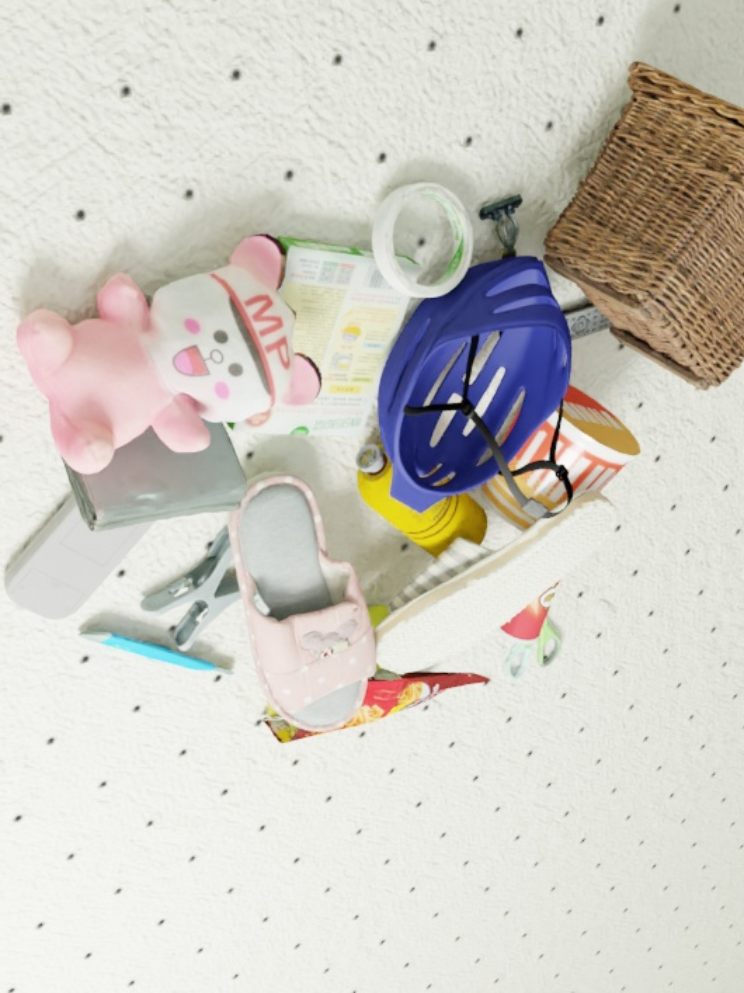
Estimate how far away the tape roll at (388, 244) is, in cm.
106.3
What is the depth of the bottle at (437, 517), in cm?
121.1
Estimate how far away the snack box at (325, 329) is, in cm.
108.0
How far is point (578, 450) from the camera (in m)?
1.202
